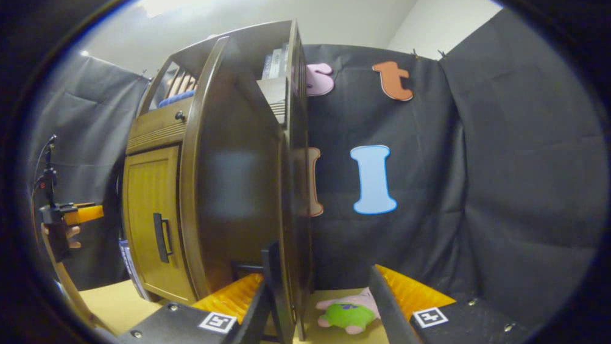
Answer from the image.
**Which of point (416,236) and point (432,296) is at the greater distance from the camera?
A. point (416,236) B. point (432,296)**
A

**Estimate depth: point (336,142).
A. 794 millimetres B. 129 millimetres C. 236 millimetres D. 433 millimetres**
A

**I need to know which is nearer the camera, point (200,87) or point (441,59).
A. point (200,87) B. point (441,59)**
A

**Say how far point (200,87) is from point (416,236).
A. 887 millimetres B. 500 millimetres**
A

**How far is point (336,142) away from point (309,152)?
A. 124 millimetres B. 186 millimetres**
A

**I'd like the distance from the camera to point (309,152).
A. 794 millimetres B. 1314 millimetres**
A

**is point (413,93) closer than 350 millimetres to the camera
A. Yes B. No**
B

